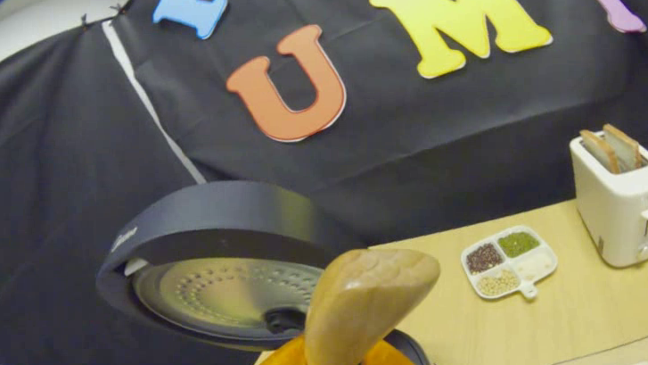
The surface at (242, 133) appears at a camera distance of 79 centimetres.
In this image, the depth of the surface at (241, 103) is roughly 75 centimetres.
The distance separating the surface at (389, 32) and the surface at (235, 102) is roughly 46 centimetres.
Checking the surface at (510, 92) against the surface at (235, 102), the one with less depth is the surface at (510, 92).
Judging by eye, the surface at (389, 32) is 59 centimetres from the camera.
